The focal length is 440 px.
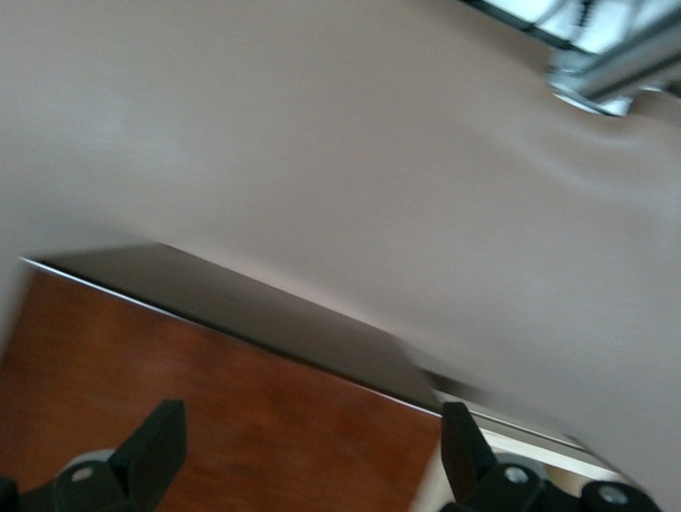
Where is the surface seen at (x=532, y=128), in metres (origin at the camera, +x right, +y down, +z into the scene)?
(0.204, -0.135, 0.462)

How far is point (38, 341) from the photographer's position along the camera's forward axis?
23.6 cm

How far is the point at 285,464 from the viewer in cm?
25.0

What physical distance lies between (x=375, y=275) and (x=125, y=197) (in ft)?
0.885

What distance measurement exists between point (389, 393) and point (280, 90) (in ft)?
1.068

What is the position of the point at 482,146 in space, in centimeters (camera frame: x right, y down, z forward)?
(15.0, -11.5, 46.0)

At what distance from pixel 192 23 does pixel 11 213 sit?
0.868 feet

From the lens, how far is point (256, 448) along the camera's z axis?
9.76 inches

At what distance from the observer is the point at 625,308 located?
0.483 m

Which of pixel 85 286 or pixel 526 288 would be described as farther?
pixel 526 288

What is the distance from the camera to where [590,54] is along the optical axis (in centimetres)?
43.4

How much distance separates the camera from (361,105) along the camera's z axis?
0.450 metres

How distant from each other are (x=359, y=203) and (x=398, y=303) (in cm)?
11.4

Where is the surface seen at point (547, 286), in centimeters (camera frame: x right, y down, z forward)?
(22.8, 3.3, 47.6)

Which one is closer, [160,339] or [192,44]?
[160,339]

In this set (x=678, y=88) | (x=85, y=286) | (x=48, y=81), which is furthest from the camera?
(x=678, y=88)

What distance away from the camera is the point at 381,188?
45.7cm

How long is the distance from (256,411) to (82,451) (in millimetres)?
100

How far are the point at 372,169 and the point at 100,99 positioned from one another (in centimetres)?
28.3

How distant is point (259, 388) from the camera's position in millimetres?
246

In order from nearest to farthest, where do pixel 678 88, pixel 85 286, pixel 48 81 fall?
pixel 85 286
pixel 48 81
pixel 678 88

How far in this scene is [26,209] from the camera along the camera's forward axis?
0.437 metres

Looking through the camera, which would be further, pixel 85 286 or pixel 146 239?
pixel 146 239
